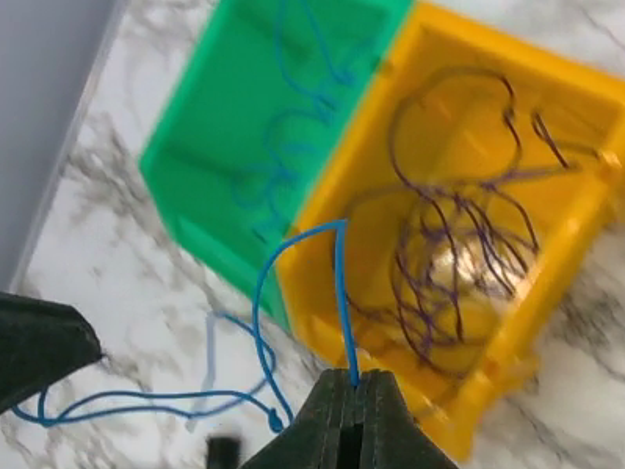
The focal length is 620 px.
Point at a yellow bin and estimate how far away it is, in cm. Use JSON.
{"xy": [464, 102], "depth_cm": 32.2}
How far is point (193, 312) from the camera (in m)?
0.427
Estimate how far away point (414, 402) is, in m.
0.298
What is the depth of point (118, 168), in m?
0.479
